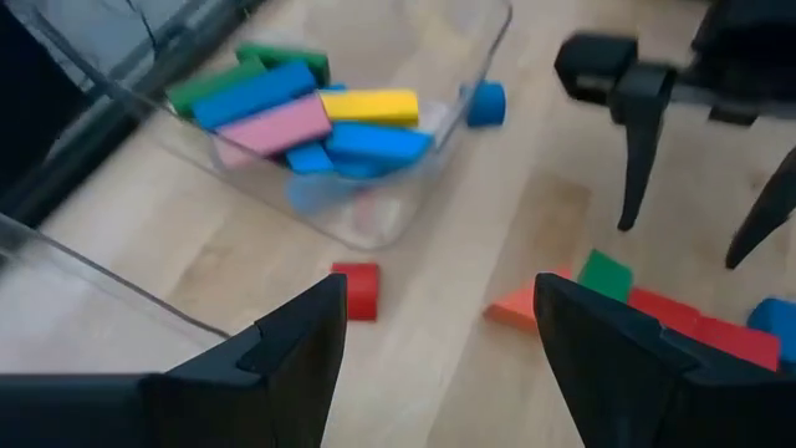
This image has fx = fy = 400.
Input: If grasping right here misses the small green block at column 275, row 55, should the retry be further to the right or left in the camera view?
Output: left
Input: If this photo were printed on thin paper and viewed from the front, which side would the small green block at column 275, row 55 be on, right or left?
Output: left
